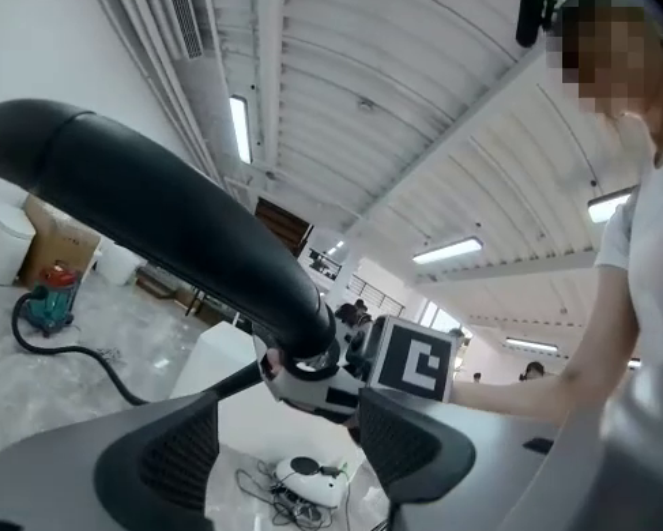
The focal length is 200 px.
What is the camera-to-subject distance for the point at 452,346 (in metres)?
0.134

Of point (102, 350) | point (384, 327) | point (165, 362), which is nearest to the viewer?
point (384, 327)

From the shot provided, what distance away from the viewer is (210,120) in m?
2.582

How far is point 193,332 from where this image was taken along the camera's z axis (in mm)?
2288

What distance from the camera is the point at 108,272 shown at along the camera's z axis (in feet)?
6.112

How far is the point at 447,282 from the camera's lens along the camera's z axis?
11.906 ft

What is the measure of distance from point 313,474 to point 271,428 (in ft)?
1.251

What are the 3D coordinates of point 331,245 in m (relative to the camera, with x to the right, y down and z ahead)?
(0.006, -0.471, 4.945)

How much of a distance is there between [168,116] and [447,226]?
13.864ft

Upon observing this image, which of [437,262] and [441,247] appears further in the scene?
[437,262]

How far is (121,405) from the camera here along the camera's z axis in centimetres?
60.2

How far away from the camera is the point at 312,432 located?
1072 mm

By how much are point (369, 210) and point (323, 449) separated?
289.9 cm

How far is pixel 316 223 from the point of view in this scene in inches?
157.97

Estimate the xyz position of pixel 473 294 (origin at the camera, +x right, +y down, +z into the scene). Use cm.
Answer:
(282.9, 50.3, 382.2)

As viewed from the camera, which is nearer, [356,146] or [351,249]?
[356,146]

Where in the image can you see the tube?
(158, 221)

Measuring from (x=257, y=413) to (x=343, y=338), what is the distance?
1.212 m
